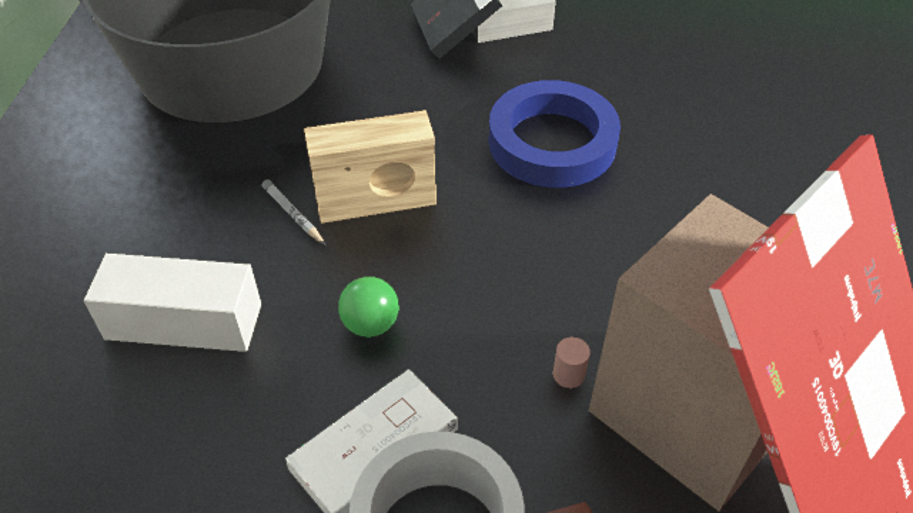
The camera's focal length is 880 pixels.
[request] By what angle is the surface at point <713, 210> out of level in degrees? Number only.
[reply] 0
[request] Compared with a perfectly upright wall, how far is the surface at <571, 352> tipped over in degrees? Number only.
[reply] 90
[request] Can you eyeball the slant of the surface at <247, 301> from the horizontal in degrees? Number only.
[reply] 90
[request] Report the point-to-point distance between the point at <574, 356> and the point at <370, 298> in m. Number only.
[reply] 0.145
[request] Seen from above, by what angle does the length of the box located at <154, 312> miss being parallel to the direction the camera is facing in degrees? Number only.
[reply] 84
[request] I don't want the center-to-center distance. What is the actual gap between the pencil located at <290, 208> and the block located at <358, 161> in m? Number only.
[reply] 0.008
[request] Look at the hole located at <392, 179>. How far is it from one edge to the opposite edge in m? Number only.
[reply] 0.037
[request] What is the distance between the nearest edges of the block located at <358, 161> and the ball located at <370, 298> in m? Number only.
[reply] 0.087
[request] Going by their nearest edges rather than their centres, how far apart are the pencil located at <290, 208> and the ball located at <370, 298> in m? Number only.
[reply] 0.063
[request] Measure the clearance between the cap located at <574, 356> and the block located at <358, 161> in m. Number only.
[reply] 0.179
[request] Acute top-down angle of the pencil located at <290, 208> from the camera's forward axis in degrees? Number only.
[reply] 39
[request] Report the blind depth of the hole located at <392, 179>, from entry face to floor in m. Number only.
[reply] 0.008
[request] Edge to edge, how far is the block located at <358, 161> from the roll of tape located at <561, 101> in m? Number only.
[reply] 0.061
